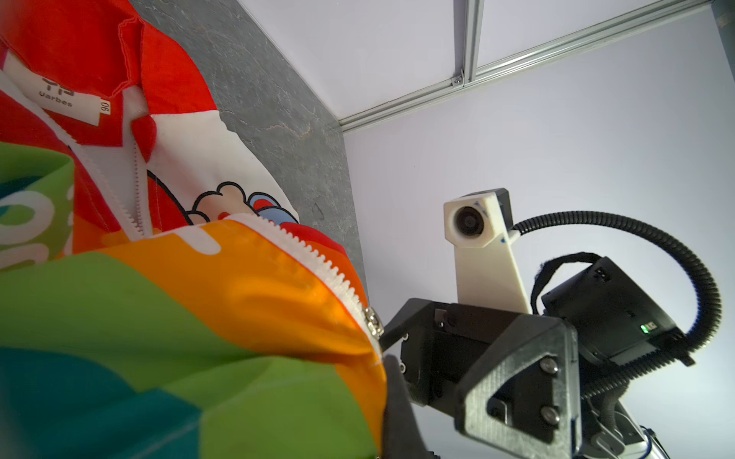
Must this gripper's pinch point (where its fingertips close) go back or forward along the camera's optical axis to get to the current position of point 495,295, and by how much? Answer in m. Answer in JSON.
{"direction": "forward", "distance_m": 0.054}

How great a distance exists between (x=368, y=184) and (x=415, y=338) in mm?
652

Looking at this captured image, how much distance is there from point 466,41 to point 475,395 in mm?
696

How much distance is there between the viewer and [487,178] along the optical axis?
70.4 cm

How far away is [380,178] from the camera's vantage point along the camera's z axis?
2.551ft

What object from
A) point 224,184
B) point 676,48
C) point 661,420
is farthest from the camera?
point 676,48

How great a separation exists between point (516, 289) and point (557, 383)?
46 mm

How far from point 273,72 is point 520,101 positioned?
0.63 m

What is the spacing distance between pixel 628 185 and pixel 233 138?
0.84 m

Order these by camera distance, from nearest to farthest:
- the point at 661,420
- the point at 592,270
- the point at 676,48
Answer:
1. the point at 592,270
2. the point at 661,420
3. the point at 676,48

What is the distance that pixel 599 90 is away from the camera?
0.65m

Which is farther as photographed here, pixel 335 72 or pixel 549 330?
pixel 335 72

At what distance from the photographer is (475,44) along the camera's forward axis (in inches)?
23.44

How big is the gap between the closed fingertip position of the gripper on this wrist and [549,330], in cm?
7.6

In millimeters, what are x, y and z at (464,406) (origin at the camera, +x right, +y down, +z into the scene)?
(32, 58, 88)

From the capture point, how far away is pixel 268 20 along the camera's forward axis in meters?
0.47

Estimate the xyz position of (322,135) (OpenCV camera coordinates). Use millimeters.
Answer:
(-119, -204, 626)

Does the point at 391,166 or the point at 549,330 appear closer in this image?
the point at 549,330

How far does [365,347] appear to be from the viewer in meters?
0.08

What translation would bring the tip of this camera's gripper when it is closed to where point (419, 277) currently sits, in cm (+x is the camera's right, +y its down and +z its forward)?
(13.6, 8.6, 63.0)

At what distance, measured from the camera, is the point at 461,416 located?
88mm

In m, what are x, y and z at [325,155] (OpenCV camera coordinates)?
(-0.110, -0.159, 0.622)

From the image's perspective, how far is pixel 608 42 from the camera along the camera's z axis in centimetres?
64.9

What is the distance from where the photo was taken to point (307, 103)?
1.898 feet

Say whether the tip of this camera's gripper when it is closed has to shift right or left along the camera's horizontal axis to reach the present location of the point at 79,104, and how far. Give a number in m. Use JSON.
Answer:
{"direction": "left", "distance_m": 0.210}

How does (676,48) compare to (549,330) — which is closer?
(549,330)

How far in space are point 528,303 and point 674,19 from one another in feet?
3.10
